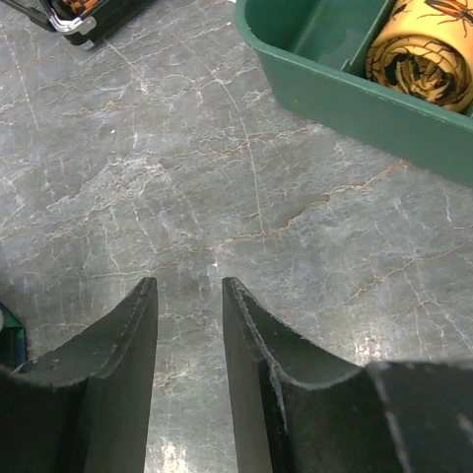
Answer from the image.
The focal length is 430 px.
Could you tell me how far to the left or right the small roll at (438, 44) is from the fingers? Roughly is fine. Right by 4 in.
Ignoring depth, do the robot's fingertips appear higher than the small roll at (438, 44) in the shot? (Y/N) N.
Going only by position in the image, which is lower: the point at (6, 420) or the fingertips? The point at (6, 420).
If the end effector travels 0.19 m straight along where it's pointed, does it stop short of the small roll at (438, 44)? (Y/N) N.
